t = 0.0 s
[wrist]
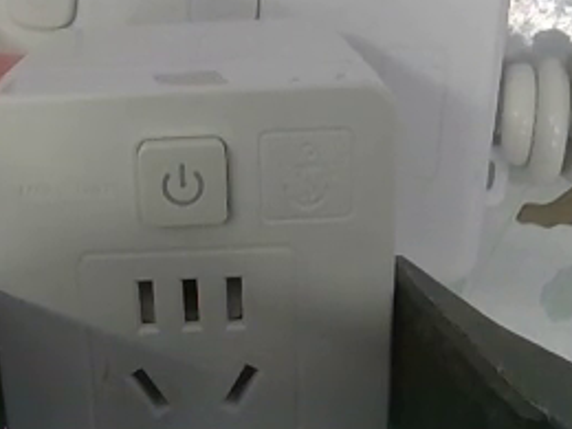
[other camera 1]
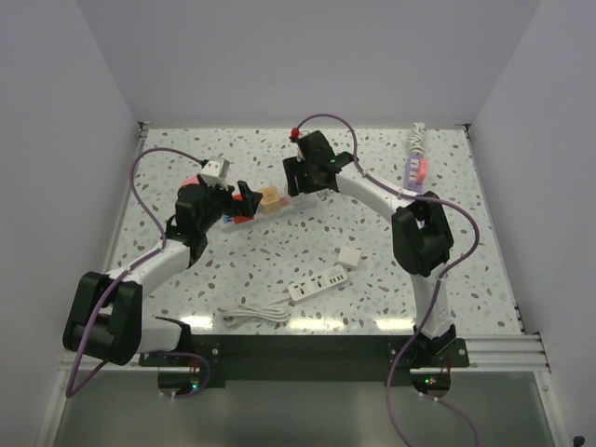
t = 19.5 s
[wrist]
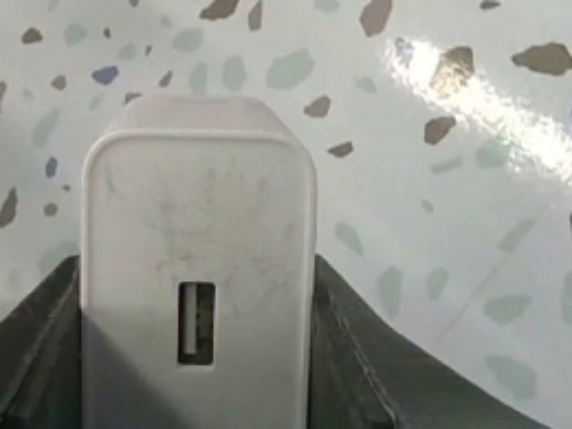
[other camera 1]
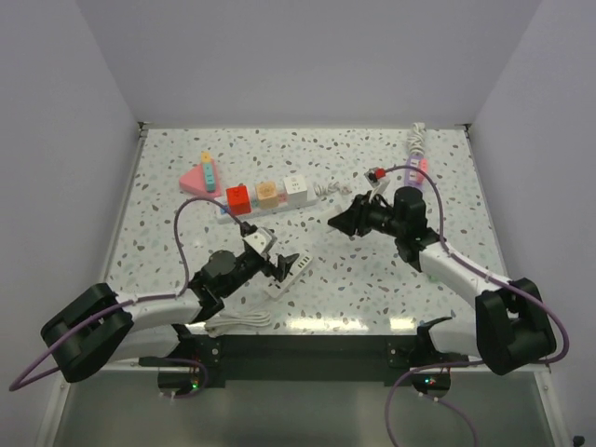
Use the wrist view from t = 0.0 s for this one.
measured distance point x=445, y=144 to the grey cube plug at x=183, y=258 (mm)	90
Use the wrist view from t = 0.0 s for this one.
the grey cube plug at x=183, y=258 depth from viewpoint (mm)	121
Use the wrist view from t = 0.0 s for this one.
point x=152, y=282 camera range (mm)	122
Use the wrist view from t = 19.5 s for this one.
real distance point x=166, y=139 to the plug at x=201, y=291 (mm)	21
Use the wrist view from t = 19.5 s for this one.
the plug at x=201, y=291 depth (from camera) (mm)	118
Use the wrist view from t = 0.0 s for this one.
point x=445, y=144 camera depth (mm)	193
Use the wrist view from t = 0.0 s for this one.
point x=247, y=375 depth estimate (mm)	129
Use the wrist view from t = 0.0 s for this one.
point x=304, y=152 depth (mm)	117
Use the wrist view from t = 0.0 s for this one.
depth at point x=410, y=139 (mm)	194
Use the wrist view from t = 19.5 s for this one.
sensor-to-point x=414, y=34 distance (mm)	314
